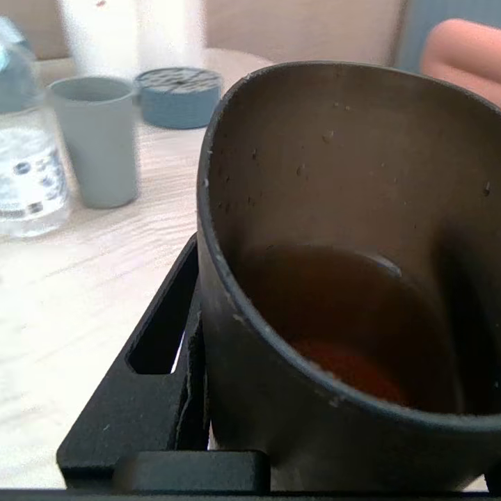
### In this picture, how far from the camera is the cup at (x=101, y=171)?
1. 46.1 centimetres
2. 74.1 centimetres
1

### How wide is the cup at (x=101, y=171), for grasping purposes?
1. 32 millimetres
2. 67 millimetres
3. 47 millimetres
2

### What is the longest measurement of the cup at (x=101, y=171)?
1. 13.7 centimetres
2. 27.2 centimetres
1

